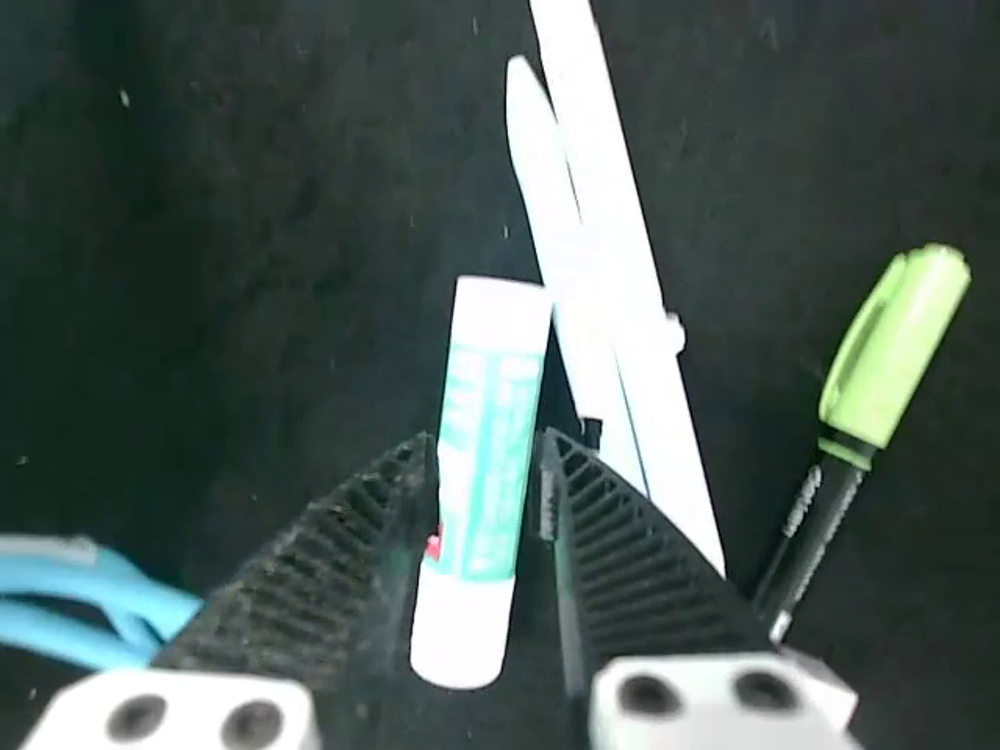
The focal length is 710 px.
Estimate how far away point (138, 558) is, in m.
0.164
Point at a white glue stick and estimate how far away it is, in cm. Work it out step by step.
Pixel: (491, 408)
Opposite edges: (453, 688), (506, 280)
Size in the image = √((506 - 453)² + (688 - 280)²) = 411 px
True size ≈ 7.8 cm
Depth = focal length · true size / size in the image = 710 · 7.8 / 411 = 13.5 cm
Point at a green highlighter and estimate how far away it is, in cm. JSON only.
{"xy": [889, 352], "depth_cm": 14.7}
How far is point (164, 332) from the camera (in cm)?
16.1
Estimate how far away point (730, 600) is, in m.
0.093
